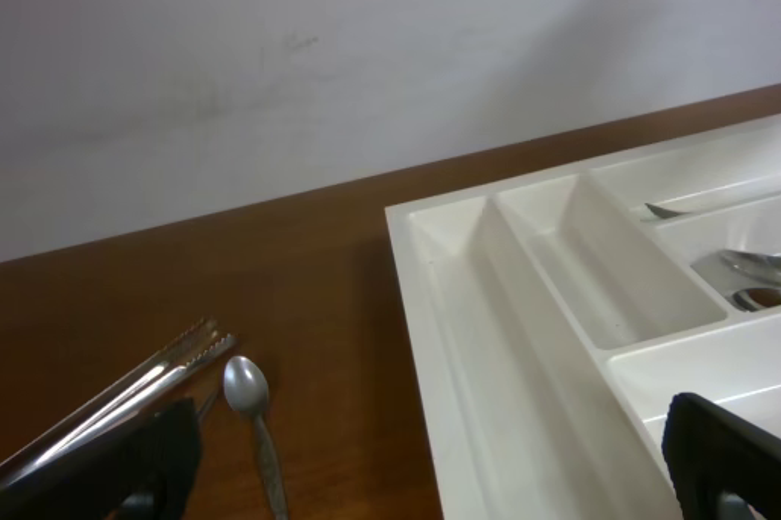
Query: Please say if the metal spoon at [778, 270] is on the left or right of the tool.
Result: right
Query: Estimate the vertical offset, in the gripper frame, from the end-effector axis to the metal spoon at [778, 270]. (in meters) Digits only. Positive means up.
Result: -0.095
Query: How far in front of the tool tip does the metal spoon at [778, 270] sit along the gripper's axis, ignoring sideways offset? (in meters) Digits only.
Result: 0.235
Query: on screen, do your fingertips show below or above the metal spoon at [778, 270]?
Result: below
